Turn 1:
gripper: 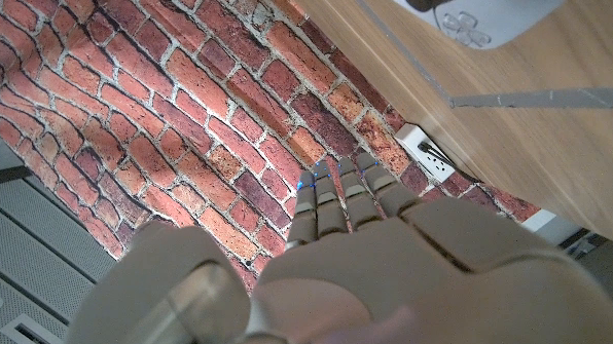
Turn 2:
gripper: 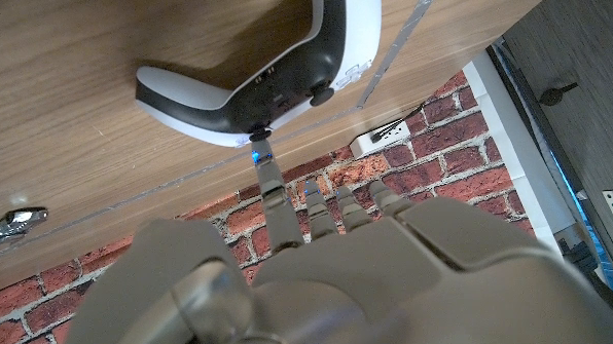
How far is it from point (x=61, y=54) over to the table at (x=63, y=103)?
4.1 cm

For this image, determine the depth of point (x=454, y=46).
32.6 cm

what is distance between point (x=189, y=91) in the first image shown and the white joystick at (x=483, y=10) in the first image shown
57.8 cm

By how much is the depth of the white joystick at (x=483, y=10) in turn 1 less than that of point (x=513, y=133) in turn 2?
135.1 cm

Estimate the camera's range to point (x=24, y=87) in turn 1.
60.9 cm

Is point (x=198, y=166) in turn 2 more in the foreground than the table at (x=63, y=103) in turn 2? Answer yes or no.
no

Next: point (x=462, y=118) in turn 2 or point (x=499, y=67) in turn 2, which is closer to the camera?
point (x=462, y=118) in turn 2

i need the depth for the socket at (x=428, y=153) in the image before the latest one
52.7 cm

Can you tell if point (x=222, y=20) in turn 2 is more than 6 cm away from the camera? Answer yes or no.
yes

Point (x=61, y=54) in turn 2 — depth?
11.4 cm

